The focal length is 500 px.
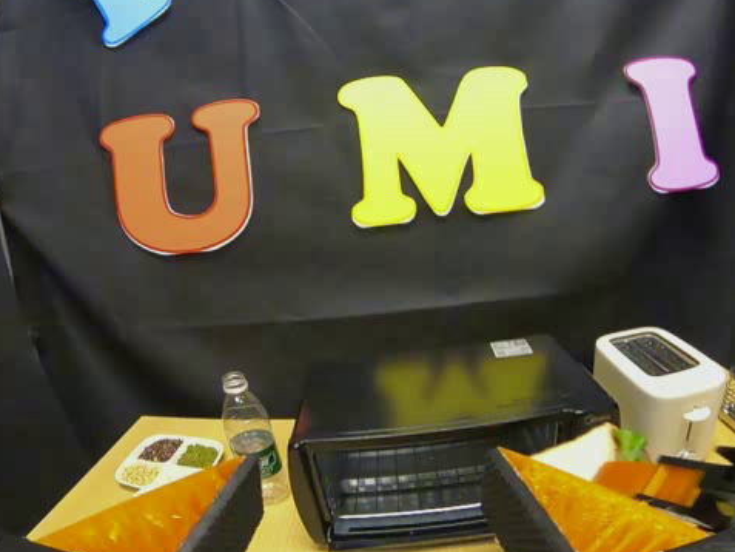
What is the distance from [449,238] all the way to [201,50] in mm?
565

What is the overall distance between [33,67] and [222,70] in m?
0.41

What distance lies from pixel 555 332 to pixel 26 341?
969 mm

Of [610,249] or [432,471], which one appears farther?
[610,249]

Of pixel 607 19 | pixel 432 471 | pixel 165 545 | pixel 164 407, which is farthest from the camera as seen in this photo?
pixel 164 407

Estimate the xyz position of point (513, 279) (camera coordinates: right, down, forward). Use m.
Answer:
(0.244, 0.009, 0.795)

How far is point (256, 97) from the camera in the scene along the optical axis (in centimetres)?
75.4

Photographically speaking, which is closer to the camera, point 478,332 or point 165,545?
point 165,545

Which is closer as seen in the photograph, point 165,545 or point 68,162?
point 165,545

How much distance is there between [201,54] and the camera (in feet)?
2.40

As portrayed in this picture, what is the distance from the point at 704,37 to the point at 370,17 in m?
0.64

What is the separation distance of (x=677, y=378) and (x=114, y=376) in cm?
91.4

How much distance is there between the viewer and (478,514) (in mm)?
458

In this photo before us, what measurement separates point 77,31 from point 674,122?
44.50 inches

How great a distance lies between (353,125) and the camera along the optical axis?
762mm

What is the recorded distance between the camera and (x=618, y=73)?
0.73 m

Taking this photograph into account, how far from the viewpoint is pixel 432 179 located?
2.559ft

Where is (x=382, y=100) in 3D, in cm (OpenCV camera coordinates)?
(2.4, -32.3, 75.4)

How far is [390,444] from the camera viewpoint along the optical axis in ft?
1.34

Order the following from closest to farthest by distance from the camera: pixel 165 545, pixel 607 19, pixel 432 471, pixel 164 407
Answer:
pixel 165 545 < pixel 432 471 < pixel 607 19 < pixel 164 407

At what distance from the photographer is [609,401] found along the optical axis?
40.3 centimetres

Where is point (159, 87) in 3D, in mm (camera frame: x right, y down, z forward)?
(-366, -368, 743)

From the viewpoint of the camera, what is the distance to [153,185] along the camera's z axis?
2.524ft
